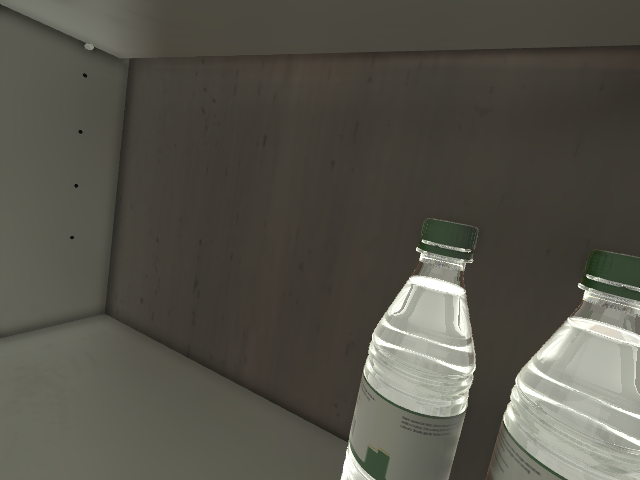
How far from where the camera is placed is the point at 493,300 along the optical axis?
0.250 metres

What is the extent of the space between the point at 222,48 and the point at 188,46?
0.039 metres

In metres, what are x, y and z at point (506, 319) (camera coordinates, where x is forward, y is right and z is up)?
(0.247, 0.139, -0.059)

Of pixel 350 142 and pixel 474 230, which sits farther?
pixel 350 142

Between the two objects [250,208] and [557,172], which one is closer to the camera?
[557,172]

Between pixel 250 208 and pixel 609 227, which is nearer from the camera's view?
pixel 609 227

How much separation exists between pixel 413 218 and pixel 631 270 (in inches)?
5.62

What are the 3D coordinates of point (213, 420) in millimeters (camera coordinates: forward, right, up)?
(304, -97, -165)

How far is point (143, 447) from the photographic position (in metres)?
0.261

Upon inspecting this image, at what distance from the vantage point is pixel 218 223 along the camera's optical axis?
370 mm

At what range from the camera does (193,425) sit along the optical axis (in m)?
0.293

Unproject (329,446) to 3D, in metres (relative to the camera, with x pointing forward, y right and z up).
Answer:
(0.298, 0.009, -0.185)

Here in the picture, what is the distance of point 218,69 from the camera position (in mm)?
361

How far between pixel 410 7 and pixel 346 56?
10.1cm

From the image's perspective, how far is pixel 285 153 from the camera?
1.074 ft

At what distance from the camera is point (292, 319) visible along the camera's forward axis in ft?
1.088

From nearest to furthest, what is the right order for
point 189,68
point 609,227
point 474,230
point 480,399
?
1. point 474,230
2. point 609,227
3. point 480,399
4. point 189,68

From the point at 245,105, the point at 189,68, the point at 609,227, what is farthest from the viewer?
the point at 189,68

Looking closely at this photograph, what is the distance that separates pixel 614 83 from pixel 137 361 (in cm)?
48.5

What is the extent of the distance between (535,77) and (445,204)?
0.104 meters

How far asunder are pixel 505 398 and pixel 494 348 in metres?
0.038

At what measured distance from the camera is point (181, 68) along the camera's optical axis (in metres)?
0.386

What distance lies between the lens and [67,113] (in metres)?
0.378
